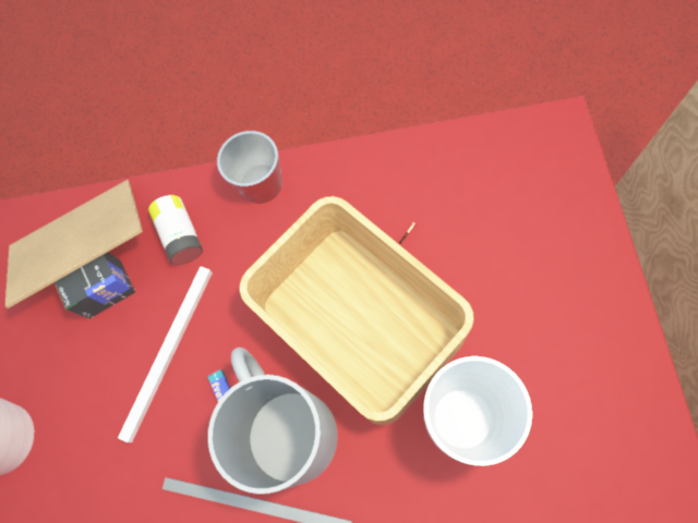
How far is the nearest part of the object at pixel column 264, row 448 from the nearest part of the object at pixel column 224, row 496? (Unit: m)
roughly 0.016 meters

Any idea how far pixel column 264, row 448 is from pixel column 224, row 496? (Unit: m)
roughly 0.052 meters

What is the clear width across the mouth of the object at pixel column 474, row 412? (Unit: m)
roughly 0.068 meters

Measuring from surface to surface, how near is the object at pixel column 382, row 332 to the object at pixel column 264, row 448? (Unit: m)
roughly 0.016 meters

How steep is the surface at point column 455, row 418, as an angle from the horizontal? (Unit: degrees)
roughly 0 degrees

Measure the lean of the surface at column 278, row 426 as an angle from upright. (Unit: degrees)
roughly 90 degrees

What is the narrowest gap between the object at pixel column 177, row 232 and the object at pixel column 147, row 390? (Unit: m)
roughly 0.013 meters

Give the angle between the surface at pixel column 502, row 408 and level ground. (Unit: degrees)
roughly 83 degrees

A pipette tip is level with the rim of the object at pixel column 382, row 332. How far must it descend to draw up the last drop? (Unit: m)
roughly 0.068 meters

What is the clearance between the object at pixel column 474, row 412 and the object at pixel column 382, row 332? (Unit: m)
roughly 0.006 meters

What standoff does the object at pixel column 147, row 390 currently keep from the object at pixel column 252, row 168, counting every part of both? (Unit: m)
roughly 0.081 meters

